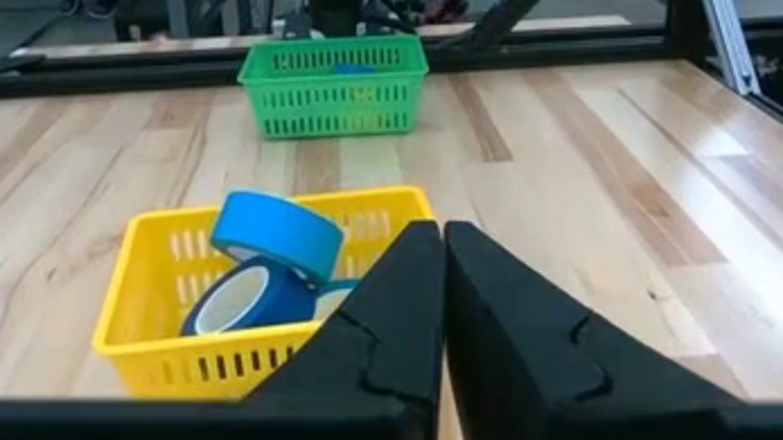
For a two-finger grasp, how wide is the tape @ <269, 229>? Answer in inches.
Approximately 1.1 in
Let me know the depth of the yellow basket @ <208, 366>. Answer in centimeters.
Approximately 28.9 cm
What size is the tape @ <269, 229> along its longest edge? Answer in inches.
Approximately 2.3 in
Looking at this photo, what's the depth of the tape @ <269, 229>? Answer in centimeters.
Approximately 32.9 cm
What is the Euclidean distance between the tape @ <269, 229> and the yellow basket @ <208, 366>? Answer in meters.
Approximately 0.066 m
